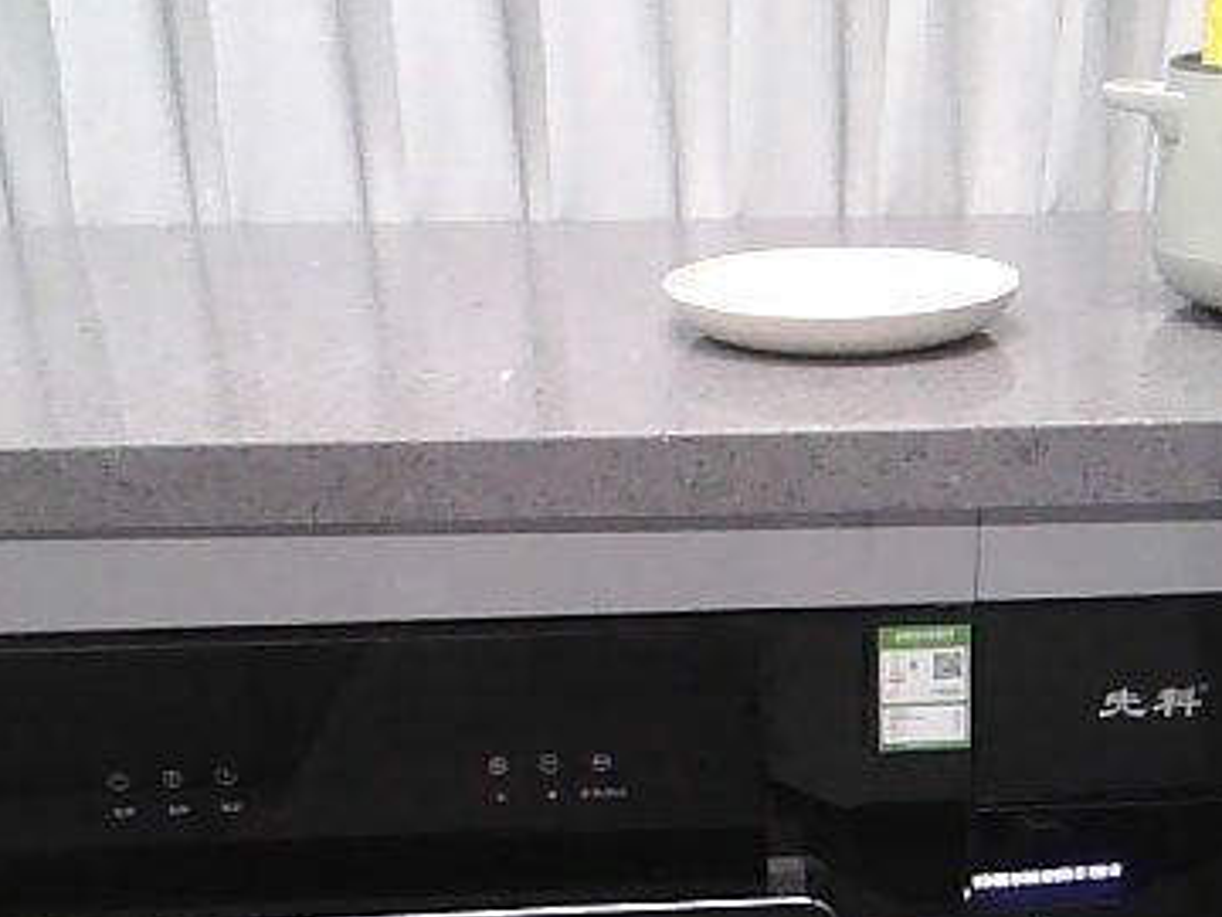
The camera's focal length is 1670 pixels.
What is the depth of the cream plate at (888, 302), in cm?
86.8
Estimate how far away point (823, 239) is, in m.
1.22
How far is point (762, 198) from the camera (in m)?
1.32
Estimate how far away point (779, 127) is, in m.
1.30
